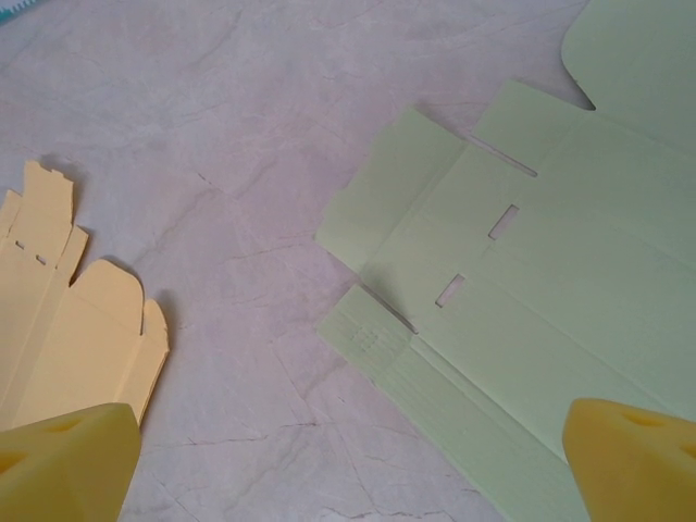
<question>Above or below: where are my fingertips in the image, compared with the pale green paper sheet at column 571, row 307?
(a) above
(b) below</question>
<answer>(b)</answer>
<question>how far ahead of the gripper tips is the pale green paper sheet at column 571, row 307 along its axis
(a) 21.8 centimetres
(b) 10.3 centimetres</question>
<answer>(b)</answer>
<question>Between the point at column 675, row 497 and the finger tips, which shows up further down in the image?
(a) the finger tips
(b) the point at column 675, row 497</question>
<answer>(b)</answer>
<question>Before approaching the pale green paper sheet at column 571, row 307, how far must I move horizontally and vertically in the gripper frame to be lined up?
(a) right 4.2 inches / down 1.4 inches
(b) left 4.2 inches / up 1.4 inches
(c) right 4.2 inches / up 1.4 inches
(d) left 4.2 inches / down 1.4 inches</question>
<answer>(a)</answer>
